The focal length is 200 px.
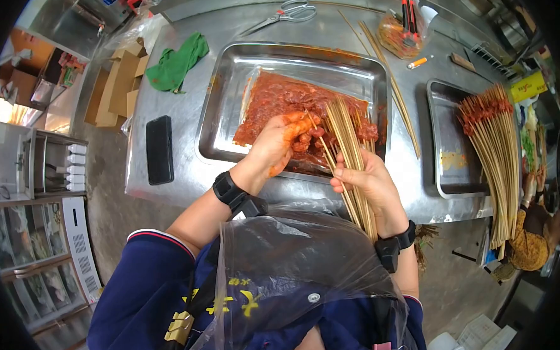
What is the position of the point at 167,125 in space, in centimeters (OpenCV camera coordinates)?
(-28.3, -12.1, 41.9)

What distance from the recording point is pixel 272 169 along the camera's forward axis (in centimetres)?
28.6

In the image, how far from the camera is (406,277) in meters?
0.246

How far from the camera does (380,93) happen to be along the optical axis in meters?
0.360

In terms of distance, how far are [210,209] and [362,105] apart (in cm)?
35.8

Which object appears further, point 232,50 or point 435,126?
point 232,50

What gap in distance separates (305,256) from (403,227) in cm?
16.6

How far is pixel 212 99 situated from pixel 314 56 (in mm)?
247

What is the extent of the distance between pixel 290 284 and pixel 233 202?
153 mm

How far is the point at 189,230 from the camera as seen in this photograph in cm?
27.2

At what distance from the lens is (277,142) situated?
26.4 centimetres

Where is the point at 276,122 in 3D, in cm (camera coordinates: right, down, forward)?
(-0.6, -7.7, 28.4)

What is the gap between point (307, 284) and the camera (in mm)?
170

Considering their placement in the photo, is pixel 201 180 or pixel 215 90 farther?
pixel 201 180

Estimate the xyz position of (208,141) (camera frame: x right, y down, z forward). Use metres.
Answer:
(-0.150, -0.070, 0.384)

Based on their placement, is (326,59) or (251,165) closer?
(251,165)

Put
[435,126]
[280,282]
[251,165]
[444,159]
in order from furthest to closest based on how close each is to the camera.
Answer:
1. [444,159]
2. [435,126]
3. [251,165]
4. [280,282]

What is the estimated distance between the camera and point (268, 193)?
1.308 feet

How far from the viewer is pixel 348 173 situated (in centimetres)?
26.7

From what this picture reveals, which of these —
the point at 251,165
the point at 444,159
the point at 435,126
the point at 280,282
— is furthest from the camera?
the point at 444,159

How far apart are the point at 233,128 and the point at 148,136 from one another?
245 mm

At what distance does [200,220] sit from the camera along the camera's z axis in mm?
278

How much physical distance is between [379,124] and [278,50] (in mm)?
284
